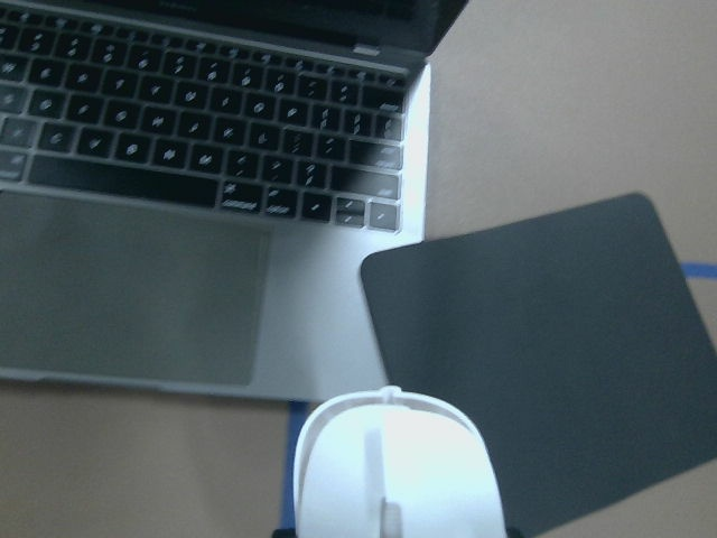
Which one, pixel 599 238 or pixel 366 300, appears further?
pixel 599 238

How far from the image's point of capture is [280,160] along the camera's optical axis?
29.5 centimetres

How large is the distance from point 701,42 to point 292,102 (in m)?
0.321

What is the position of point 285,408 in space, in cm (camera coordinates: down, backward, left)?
(7.0, -26.6, 3.7)

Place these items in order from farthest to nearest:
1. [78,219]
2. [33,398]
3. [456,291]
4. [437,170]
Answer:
[437,170], [456,291], [78,219], [33,398]

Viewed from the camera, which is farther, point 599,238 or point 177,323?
point 599,238

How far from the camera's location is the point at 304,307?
0.278 m

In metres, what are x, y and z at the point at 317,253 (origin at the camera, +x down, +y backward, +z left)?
(-0.010, -0.286, 0.022)

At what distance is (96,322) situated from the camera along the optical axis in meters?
0.256

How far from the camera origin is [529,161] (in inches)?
13.18

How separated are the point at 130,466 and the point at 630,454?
0.874 ft

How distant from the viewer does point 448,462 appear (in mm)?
149

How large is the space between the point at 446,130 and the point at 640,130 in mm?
142

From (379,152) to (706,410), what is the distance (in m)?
0.250

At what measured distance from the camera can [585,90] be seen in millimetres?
359

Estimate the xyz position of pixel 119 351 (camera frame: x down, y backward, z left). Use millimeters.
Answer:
(39, -255, 117)

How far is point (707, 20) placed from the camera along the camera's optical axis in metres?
0.401

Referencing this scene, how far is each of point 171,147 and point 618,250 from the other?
10.86 inches

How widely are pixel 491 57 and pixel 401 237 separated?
150 mm

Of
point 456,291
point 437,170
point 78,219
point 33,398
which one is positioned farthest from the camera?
point 437,170

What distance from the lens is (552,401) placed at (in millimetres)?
293

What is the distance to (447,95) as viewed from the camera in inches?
13.23

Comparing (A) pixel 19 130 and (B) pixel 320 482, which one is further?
(A) pixel 19 130
